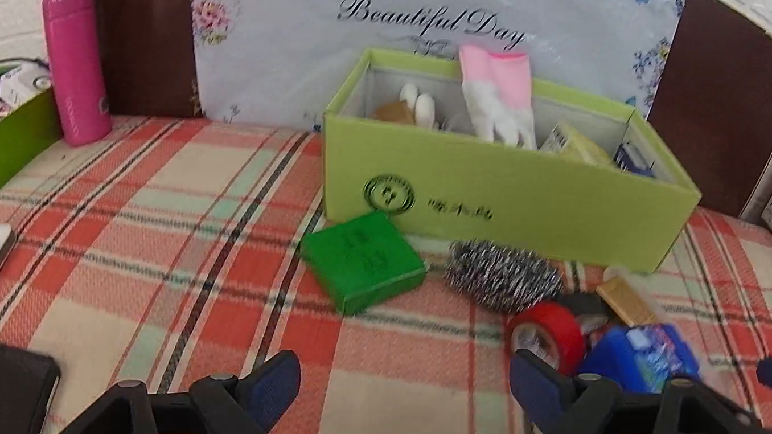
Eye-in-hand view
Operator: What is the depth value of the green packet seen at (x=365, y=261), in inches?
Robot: 10.4 inches.
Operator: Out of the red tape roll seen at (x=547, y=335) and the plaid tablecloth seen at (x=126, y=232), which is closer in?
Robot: The red tape roll.
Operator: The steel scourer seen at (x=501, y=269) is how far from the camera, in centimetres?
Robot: 25.2 centimetres.
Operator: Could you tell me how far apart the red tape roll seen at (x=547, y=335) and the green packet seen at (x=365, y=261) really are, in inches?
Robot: 4.7 inches.
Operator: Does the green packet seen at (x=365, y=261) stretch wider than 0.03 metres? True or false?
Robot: True.
